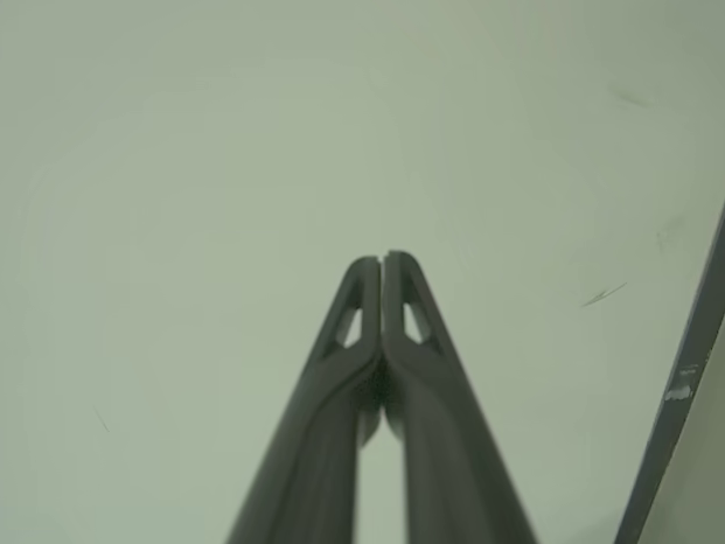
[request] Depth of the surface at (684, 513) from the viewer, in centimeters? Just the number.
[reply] 87
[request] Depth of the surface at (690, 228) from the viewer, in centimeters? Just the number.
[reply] 68
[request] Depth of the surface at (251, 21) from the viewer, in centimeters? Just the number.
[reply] 46
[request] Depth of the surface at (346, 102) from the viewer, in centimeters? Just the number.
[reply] 51
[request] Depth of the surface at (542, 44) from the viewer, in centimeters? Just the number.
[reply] 51
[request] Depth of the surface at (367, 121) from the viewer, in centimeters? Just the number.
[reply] 53
